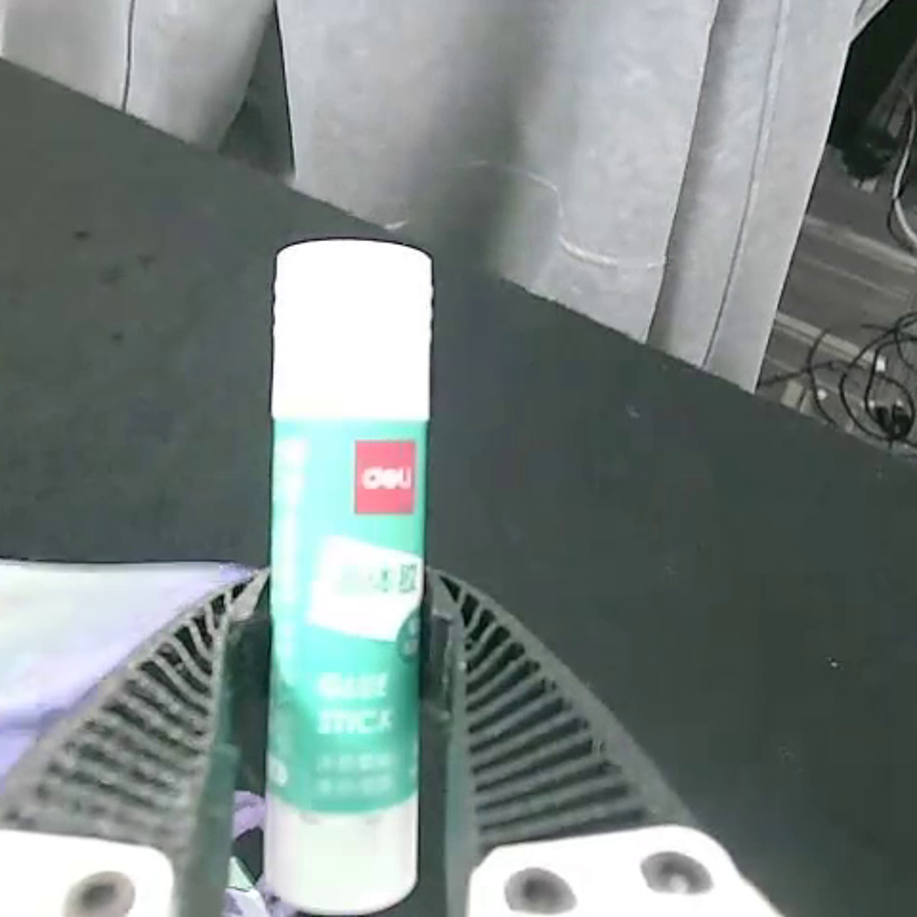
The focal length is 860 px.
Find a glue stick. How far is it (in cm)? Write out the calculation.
Position in the image: (350, 383)
Edge pixels: (269, 576), (422, 579)
Size in the image = √((422 - 269)² + (579 - 576)²) = 153 px
True size ≈ 2.2 cm
Distance from the camera = focal length × true size / size in the image = 860 × 2.2 / 153 = 12.4 cm
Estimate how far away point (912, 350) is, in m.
1.38
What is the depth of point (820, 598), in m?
0.36
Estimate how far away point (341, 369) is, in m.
0.12
